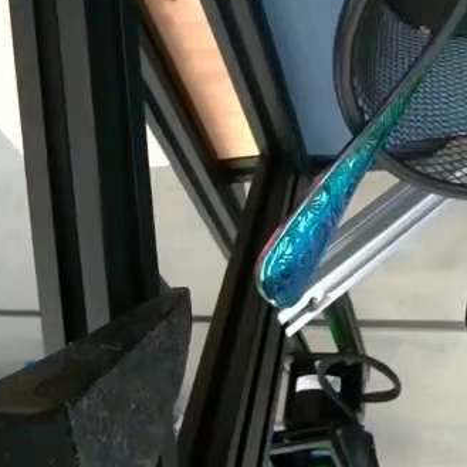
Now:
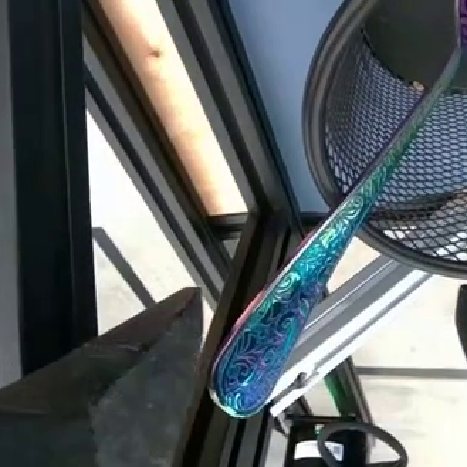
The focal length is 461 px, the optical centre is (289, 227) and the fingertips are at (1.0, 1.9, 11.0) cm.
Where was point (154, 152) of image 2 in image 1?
[169, 96]
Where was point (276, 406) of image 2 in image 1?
[290, 327]
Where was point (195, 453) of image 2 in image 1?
[220, 376]
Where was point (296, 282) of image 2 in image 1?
[326, 198]
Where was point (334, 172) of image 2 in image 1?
[357, 102]
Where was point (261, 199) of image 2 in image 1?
[273, 143]
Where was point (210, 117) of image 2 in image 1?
[228, 62]
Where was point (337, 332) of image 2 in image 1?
[347, 260]
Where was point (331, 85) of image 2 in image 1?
[359, 27]
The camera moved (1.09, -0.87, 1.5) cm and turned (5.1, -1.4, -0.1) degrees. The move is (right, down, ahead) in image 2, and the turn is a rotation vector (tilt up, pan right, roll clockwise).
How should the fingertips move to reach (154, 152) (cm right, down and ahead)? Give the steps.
Same point in image 1: (169, 96)
Lens distortion: small
Without the rotation = (169, 96) rotated by (-5.1, 1.4, 0.1) degrees = (184, 140)
Parallax in x = 184 − 154 = 30 px
Pixels from centre = 184 − 289 = -105 px
Depth = (focal length × move right − pixels from centre × move ahead) / parallax = (461 × 1.09 − (-105) × 1.5) / 30 = (502.49 − (-157.5)) / 30 = 659.99 / 30 = 22.0 cm
Right of the camera = (x − centre x) × depth / focal length = (154 − 289) × 22.0 / 461 = -6.4 cm
Down from the camera = (y − centre y) × depth / focal length = (152 − 227) × 22.0 / 461 = -3.6 cm
Offset = (right, down, depth) − fingertips = (-6.4, -3.6, 22.0) − (1.0, 1.9, 11.0) = (-7.4, -5.5, 11.0) cm
Would closing now pinch that exact spot? no
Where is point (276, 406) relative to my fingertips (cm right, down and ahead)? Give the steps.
Same point in image 1: (290, 327)
Lens distortion: small
Without the rotation = (290, 327) rotated by (-5.1, 1.4, 0.1) degrees = (301, 371)
Parallax in y = 371 − 406 = -35 px
Pixels from centre = 371 − 227 = 144 px
Depth = (focal length × move down − pixels from centre × move ahead) / parallax = (461 × (-0.87) − 144 × 1.5) / (-35) = (-401.07 − 216) / (-35) = -617.07 / (-35) = 17.6 cm
Right of the camera = (x − centre x) × depth / focal length = (276 − 289) × 17.6 / 461 = -0.5 cm
Down from the camera = (y − centre y) × depth / focal length = (406 − 227) × 17.6 / 461 = 6.8 cm
Offset = (right, down, depth) − fingertips = (-0.5, 6.8, 17.6) − (1.0, 1.9, 11.0) = (-1.5, 4.9, 6.6) cm
Would closing now pinch that exact spot? no
